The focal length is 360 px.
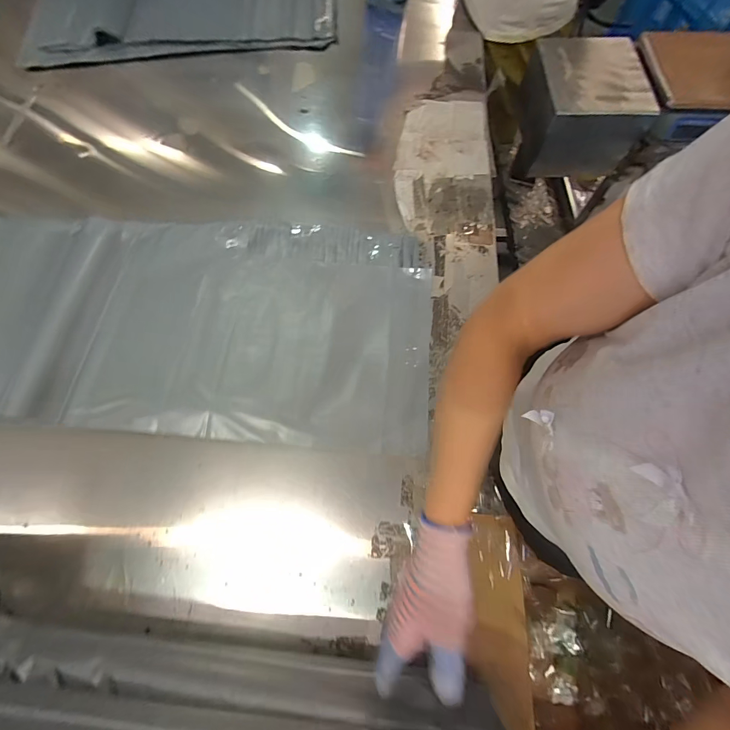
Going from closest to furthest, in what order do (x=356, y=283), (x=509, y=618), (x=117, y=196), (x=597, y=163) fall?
(x=509, y=618), (x=356, y=283), (x=597, y=163), (x=117, y=196)

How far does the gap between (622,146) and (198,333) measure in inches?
38.11

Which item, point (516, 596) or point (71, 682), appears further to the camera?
point (516, 596)

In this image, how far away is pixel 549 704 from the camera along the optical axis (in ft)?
2.19

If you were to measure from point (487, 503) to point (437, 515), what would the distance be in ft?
0.71

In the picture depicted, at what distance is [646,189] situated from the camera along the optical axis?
20.9cm

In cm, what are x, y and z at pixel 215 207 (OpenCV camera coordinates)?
(-85.2, -89.9, 206.6)

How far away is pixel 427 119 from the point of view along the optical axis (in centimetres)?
80.9

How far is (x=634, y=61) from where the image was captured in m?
0.75

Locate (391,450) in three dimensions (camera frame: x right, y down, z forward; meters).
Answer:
(0.039, 0.127, 0.537)

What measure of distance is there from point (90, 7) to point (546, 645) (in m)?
1.96

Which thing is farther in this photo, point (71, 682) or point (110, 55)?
point (110, 55)

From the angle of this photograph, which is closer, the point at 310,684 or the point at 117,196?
the point at 310,684

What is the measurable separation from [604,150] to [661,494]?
88.0 cm

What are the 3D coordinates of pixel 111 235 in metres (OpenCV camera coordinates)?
(-0.451, -0.232, 0.645)

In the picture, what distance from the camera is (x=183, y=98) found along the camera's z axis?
103.4 centimetres

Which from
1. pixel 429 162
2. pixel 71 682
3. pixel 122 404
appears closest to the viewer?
pixel 71 682

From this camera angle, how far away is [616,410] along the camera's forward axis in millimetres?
228

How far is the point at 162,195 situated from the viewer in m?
1.87

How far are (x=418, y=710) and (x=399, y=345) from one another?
44.9 centimetres

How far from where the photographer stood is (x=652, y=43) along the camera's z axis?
2.551 feet

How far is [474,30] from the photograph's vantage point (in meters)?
0.93

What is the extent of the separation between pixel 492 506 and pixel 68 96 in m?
1.44
